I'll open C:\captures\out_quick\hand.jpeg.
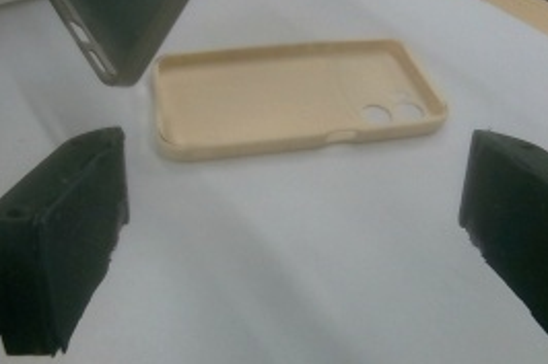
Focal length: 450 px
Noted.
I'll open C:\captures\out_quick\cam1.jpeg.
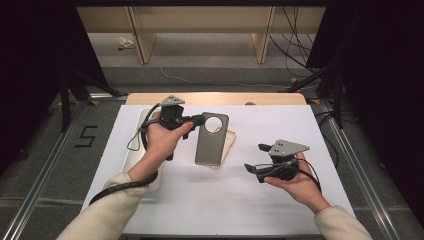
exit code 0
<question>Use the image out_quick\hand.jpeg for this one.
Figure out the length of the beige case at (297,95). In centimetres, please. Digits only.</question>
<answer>16.9</answer>
